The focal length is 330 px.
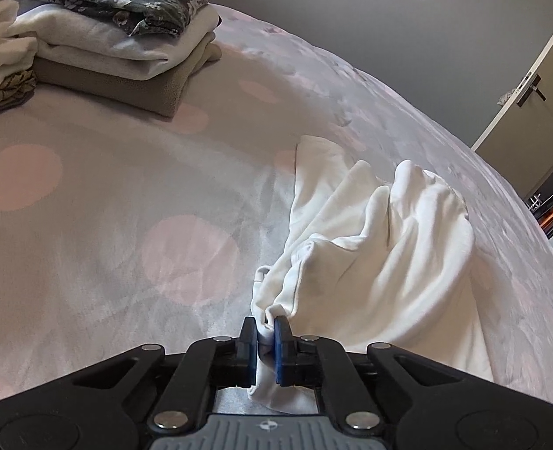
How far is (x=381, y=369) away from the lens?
82mm

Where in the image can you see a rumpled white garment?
(388, 252)

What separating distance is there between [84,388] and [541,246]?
3.616 feet

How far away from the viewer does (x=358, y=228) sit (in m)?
0.278

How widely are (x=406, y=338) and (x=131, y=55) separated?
0.331 meters

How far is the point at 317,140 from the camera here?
0.390m

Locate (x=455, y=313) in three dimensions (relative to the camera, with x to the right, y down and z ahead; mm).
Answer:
(183, 87, 288)

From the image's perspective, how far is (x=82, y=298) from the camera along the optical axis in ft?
0.513

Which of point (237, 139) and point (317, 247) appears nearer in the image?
point (317, 247)

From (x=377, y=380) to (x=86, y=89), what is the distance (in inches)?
13.52

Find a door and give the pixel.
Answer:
[545,85]

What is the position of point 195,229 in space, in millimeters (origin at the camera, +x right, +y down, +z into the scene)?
(-58, 3, 231)

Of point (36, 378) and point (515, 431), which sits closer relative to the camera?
point (515, 431)

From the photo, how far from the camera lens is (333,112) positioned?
0.543 m

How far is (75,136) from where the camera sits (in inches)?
9.33

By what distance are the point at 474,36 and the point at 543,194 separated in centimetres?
341.2

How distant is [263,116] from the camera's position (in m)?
0.402

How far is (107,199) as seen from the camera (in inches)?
8.32

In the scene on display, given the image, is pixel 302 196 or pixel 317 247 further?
pixel 302 196
